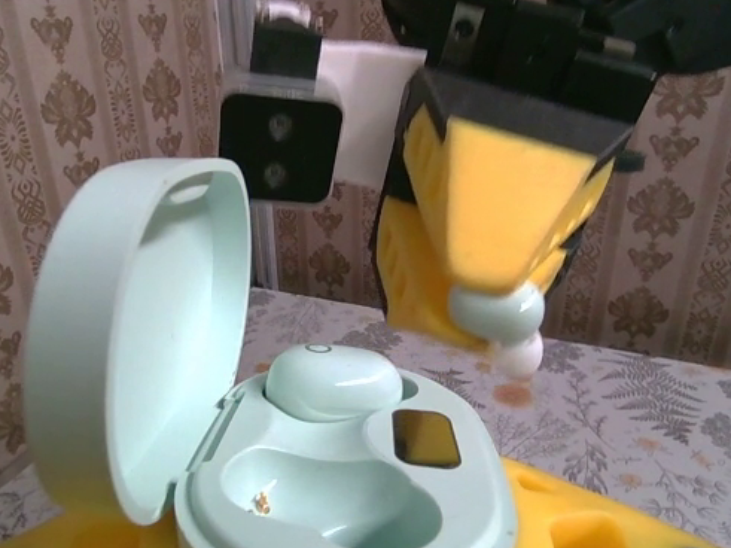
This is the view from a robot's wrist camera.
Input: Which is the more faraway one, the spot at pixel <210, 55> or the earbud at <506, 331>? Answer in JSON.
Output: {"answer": "spot at pixel <210, 55>"}
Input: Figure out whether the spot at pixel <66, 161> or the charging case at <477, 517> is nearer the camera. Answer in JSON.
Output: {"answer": "charging case at <477, 517>"}
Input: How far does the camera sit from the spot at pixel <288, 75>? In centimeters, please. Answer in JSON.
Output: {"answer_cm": 19.3}
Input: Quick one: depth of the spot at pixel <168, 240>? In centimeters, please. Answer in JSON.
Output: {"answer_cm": 7.9}
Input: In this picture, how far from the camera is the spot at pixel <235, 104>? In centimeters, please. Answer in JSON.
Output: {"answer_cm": 18.5}
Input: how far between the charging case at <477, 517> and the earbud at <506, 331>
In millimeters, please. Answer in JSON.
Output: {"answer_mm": 72}
